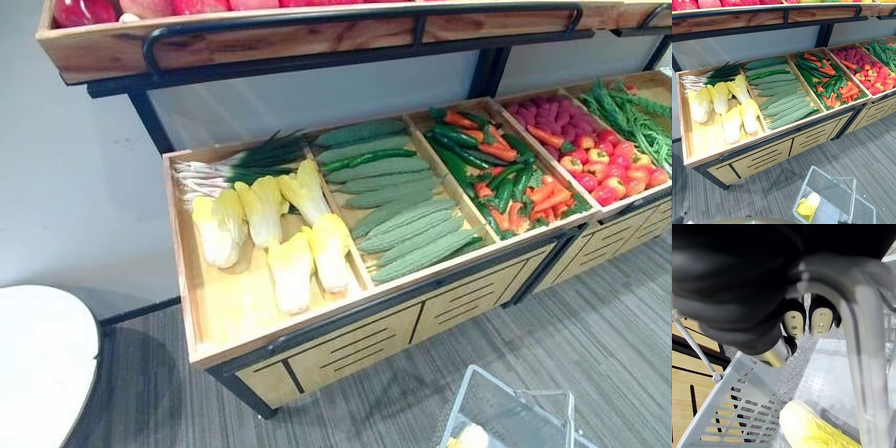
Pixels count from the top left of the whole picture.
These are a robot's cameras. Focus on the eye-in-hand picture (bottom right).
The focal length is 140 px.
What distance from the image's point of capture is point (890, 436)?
97 millimetres

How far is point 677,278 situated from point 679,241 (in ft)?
0.037

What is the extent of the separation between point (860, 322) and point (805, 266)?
1.33 inches

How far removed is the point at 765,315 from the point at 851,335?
0.040 m

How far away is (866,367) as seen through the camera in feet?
0.211

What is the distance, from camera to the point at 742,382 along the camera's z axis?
24.7 cm

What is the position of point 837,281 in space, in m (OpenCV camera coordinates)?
(0.023, -0.024, 0.060)

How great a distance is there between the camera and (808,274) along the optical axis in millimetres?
63

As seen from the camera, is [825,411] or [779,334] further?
[825,411]

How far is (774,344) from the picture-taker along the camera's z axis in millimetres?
85

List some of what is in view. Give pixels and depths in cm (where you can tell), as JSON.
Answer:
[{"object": "basket handle", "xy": [865, 364], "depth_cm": 6.4}, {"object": "cabbage", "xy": [808, 429]}]

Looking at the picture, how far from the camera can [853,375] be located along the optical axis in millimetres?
71

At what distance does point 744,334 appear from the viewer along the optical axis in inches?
2.63

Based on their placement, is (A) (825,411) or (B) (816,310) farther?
(A) (825,411)

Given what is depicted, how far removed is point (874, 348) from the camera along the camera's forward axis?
0.060 metres

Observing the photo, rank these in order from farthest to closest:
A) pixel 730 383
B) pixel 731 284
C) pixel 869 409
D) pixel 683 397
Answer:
1. pixel 683 397
2. pixel 730 383
3. pixel 869 409
4. pixel 731 284

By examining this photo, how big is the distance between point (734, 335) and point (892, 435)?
139mm

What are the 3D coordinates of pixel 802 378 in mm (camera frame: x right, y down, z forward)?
(56, 124, 407)
